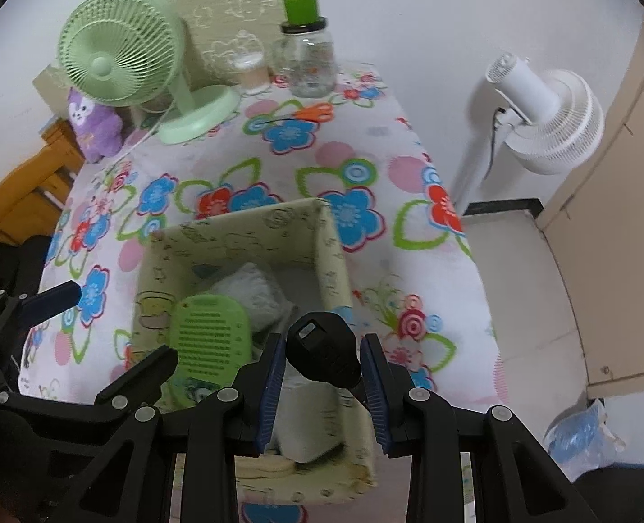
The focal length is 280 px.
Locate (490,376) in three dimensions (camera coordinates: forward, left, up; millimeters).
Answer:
(211, -161, -107)

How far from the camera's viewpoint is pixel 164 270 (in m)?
0.209

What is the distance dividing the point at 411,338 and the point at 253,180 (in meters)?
0.266

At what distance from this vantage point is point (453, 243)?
27.5 centimetres

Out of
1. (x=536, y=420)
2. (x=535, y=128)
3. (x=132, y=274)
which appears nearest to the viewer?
(x=132, y=274)

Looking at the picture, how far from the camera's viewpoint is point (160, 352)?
115mm

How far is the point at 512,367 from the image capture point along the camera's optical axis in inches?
32.19

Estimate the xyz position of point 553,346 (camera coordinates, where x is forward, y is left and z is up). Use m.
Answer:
(0.814, -0.965, -0.340)

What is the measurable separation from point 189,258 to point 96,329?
0.214 m

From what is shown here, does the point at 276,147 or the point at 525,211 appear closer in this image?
the point at 276,147

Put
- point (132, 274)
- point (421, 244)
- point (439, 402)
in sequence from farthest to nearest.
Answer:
point (132, 274) > point (421, 244) > point (439, 402)

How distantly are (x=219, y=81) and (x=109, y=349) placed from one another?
545 millimetres

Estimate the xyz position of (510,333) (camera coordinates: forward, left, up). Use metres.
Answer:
(0.875, -0.735, -0.273)

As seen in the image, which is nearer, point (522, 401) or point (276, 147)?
point (276, 147)

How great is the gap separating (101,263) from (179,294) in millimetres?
229

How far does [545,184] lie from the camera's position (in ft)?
2.931

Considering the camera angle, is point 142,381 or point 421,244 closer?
point 142,381

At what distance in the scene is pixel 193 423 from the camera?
0.203 ft

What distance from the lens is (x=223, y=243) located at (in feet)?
0.705

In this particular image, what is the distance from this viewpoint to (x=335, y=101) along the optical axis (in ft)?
1.340

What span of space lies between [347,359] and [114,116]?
0.638 m

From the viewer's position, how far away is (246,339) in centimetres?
18.0

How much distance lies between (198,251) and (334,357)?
6.29 inches
